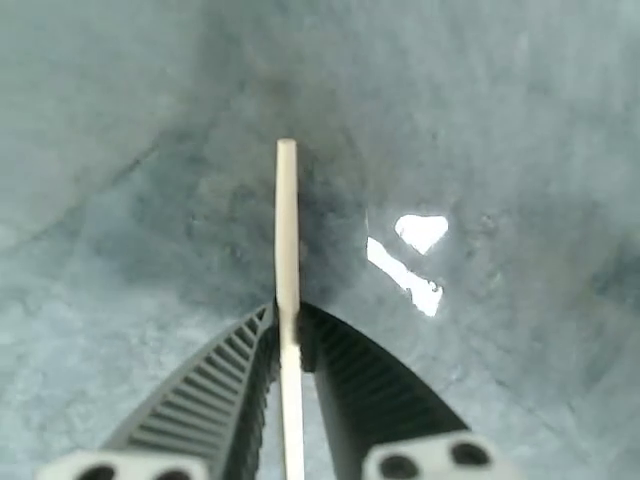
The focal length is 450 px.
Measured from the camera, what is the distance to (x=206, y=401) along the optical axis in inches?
3.56

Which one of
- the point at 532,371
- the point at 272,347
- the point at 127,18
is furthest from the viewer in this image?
the point at 532,371

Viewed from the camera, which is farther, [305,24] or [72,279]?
[72,279]

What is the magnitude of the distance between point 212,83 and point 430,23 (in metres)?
0.049

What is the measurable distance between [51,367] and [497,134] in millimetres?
140

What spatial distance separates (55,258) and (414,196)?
9.5cm

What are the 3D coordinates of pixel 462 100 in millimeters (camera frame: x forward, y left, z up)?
(104, -33, 32)

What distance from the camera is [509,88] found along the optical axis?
10.3 cm

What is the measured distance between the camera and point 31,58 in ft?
0.319

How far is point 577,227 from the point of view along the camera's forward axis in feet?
0.390

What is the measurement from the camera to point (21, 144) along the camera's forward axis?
10.6 centimetres

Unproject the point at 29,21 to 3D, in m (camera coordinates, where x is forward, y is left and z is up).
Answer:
(0.094, 0.060, 0.046)

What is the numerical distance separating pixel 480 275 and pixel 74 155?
4.24 inches

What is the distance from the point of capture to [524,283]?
126mm

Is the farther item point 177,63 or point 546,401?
point 546,401

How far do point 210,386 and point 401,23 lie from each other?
3.39 inches

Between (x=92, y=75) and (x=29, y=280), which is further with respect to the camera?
(x=29, y=280)

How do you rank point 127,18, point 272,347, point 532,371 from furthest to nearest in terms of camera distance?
point 532,371 > point 272,347 > point 127,18

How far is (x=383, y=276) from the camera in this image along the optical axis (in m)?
0.123

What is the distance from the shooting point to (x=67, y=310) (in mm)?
126

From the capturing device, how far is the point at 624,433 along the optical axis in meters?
0.155

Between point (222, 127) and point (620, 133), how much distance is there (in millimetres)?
94

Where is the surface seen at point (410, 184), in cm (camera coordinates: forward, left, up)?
(11.3, -2.3, 1.4)
